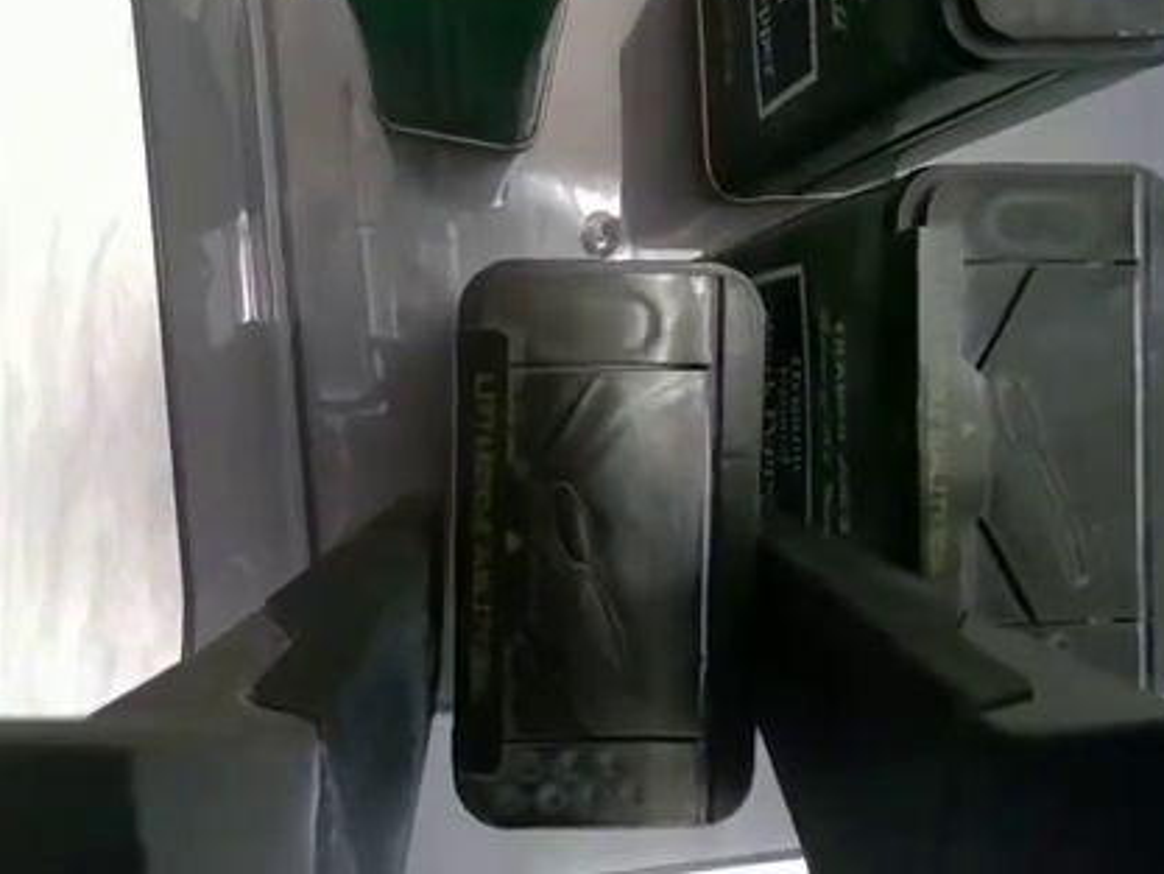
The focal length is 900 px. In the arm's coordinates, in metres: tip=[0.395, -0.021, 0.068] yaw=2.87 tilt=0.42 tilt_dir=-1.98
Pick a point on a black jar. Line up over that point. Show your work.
Black jar: at (593, 540)
Spot straight below the gripper: (585, 530)
Error right in the image ≈ -0.001 m
Error up in the image ≈ 0.001 m
Image right, in the arm's axes = (cos(yaw), sin(yaw)) = (cos(2.87), sin(2.87)) = (-0.963, 0.268)
Image up, in the arm's axes = (-sin(yaw), cos(yaw)) = (-0.268, -0.963)
Move = error right * image right + error up * image up = -0.001 * (-0.963, 0.268) + 0.001 * (-0.268, -0.963) = (0.001, -0.001) m
Target = tip + move = (0.395, -0.021) + (0.001, -0.001) = (0.396, -0.022) m
Distance to move = sqrt(0.001^2 + (-0.001)^2) = 0.001 m
Lined up already (within 0.02 m)? 0.001 < 0.02, so yes
